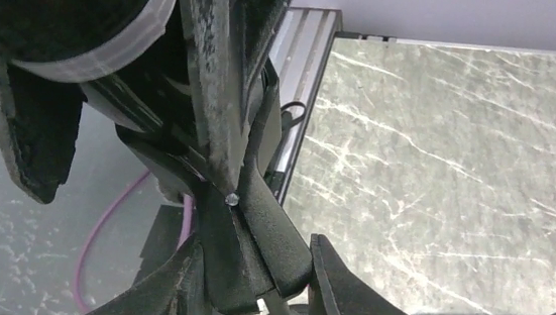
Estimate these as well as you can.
The spot at pixel [95, 212] appears at a camera distance of 19.9 inches.
The distance between the lens and the spot at pixel [525, 133] is 19.1 inches.
As far as I can tell, the spot at pixel [319, 139] is 20.6 inches from the camera.
The spot at pixel [208, 17] has a depth from the camera of 3.2 inches.
Of the spot at pixel [449, 166] and the spot at pixel [505, 62], the more remote from the camera is the spot at pixel [505, 62].
In camera coordinates, the spot at pixel [150, 186] has a depth of 20.2 inches.
